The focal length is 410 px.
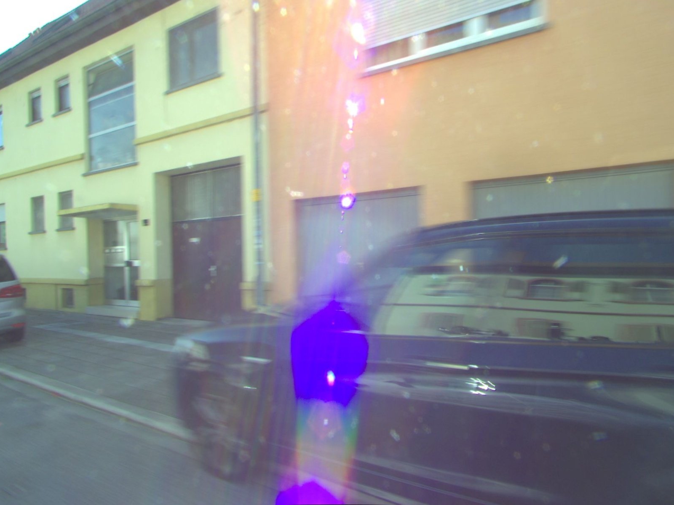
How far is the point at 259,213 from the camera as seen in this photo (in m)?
7.13

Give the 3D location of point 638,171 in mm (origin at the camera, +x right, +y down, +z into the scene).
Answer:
(3607, -925, 4983)

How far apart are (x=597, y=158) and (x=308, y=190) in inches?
165

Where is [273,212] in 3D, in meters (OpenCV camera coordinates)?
(-1.16, -0.70, 7.52)

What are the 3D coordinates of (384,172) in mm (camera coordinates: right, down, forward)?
(733, -1187, 6403)

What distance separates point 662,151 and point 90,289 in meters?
11.9

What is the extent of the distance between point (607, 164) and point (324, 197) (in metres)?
3.97

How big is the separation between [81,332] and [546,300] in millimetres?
8698

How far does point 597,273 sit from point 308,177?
5.74 meters

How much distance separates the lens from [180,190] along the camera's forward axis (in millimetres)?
10008

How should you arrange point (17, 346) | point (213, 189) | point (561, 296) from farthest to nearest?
point (213, 189)
point (17, 346)
point (561, 296)

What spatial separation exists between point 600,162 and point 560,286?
4.06m

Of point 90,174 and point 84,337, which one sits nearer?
point 84,337

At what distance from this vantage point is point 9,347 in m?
6.87

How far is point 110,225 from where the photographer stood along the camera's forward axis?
443 inches

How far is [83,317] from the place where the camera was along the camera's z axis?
9937 millimetres

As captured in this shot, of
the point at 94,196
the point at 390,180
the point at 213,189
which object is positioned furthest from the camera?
the point at 94,196

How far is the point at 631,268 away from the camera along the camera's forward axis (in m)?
1.66

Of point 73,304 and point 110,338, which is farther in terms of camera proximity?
point 73,304

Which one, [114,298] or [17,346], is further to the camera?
[114,298]

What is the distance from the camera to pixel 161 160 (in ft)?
29.9

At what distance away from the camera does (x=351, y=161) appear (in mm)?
6721

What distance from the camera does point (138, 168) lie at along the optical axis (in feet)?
31.2
